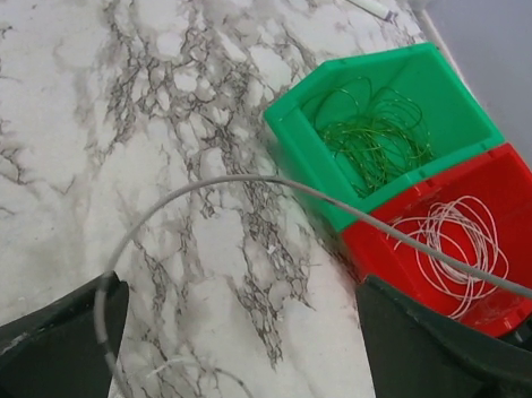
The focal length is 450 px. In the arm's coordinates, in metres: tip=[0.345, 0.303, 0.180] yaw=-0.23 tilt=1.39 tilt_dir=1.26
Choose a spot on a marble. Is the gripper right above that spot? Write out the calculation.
Marble: at (70, 86)
Going straight down, the gripper lands at: (151, 374)
Gap right in the picture ≈ -0.088 m
Gap up in the picture ≈ 0.218 m
Picture right, in the arm's axes = (cos(yaw), sin(yaw)) = (cos(-0.23), sin(-0.23)) = (0.974, -0.228)
Picture up, in the arm's axes = (-sin(yaw), cos(yaw)) = (0.228, 0.974)
Move = gap right × picture right + gap up × picture up = -0.088 × (0.974, -0.228) + 0.218 × (0.228, 0.974) = (-0.036, 0.232) m
Target = tip + move = (0.345, 0.303) + (-0.036, 0.232) = (0.309, 0.535) m
Length of the move = √((-0.036)² + 0.232²) = 0.235 m
Lined up (within 0.02 m)? 0.235 ≥ 0.02, so no
